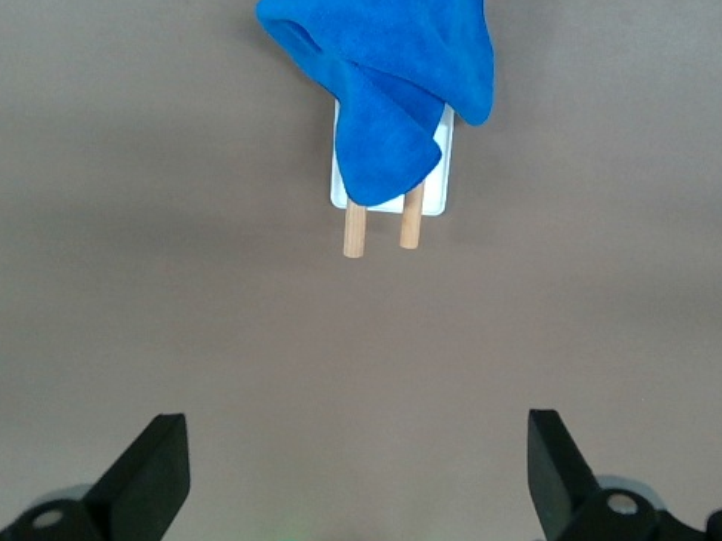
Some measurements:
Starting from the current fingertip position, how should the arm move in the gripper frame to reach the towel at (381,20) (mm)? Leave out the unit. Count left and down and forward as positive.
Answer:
(+0, -160, +207)
